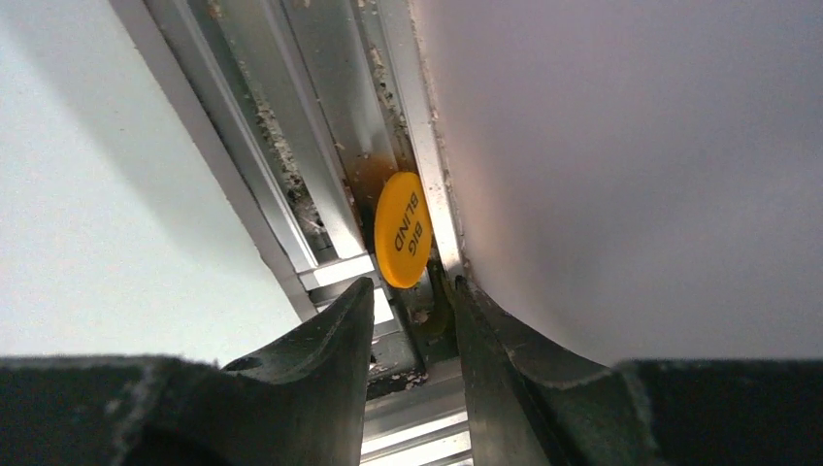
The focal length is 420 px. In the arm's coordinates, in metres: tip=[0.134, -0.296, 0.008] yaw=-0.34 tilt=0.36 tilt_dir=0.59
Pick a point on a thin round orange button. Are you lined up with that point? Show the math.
Thin round orange button: pixel (401, 222)
Where the gripper would land: (402, 249)
Offset right in the picture: about 0.000 m
Offset up in the picture: about 0.008 m
Picture right, in the arm's axes = (cos(yaw), sin(yaw)) = (cos(-0.34), sin(-0.34)) = (0.943, -0.333)
Picture up, in the arm's axes = (-sin(yaw), cos(yaw)) = (0.333, 0.943)
Move = offset right * picture right + offset up * picture up = 0.000 * (0.943, -0.333) + 0.008 * (0.333, 0.943) = (0.003, 0.008) m
Goal = tip + move = (0.134, -0.296) + (0.003, 0.008) = (0.137, -0.288) m
Length of the move = sqrt(0.003^2 + 0.008^2) = 0.009 m
Lined up (within 0.02 m)? 0.009 < 0.02, so yes
